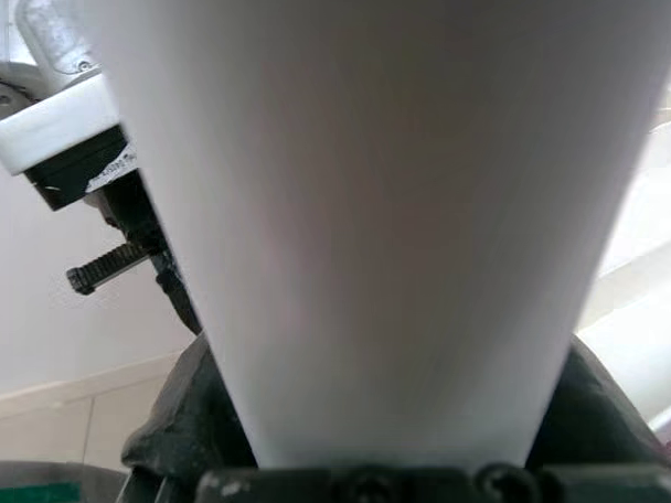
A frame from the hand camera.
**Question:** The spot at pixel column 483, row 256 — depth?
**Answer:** Estimated at 5.2 cm.

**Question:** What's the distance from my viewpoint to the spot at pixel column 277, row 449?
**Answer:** Close to 6.5 cm.

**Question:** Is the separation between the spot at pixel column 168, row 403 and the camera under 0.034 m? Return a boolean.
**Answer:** false

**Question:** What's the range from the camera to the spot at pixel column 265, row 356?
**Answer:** Roughly 6.3 cm from the viewpoint.

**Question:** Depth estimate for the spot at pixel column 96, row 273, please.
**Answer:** Close to 16.3 cm.

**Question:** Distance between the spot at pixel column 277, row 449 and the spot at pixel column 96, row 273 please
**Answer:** It's about 12.7 cm.

